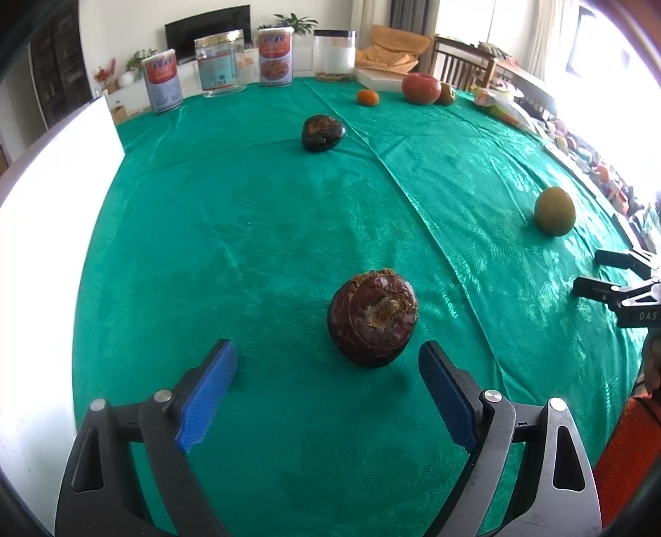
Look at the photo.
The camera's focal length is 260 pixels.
(1) Would a 9 centimetres slot accommodate the dark brown wrinkled fruit at pixel (x=372, y=312) widthwise? Write 1 for yes and 0 for no.
Solution: 1
(2) If you measured straight from the cloth at pixel (x=228, y=231) to the dark brown wrinkled fruit at pixel (x=372, y=312) with a ruler, what would you get (cm)? Just the number.
Solution: 10.9
(3) Which is closer to the camera if you compare the cloth at pixel (x=228, y=231) and the dark brown wrinkled fruit at pixel (x=372, y=312)?
Solution: dark brown wrinkled fruit
